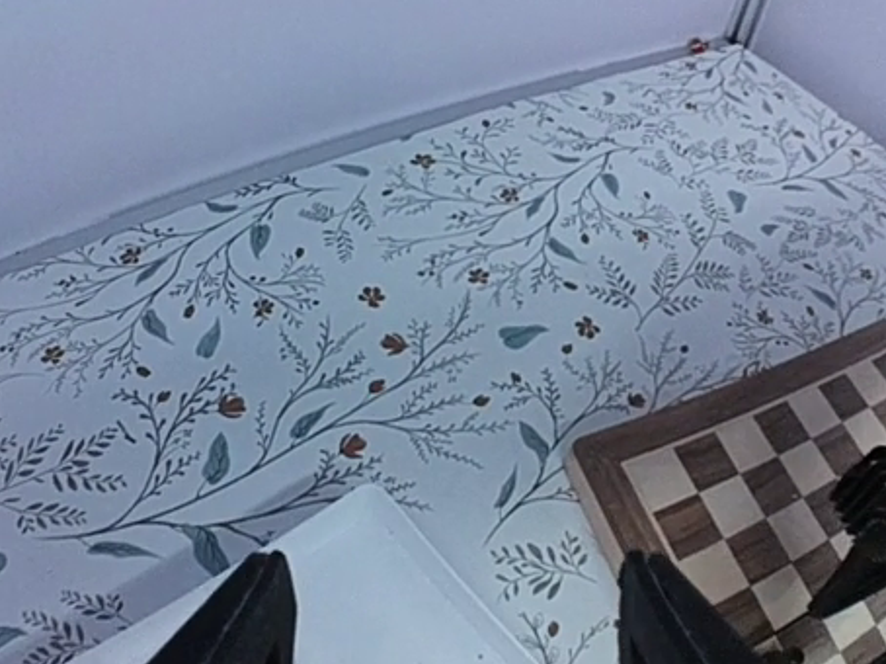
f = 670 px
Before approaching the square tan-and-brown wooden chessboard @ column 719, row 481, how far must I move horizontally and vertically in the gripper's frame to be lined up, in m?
right: 0.144, then down: 0.170
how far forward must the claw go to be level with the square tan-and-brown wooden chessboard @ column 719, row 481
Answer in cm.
18.3
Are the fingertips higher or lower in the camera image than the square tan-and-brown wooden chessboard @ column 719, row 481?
lower
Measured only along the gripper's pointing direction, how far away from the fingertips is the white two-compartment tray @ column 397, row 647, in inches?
4.2
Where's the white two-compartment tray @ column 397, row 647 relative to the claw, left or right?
left
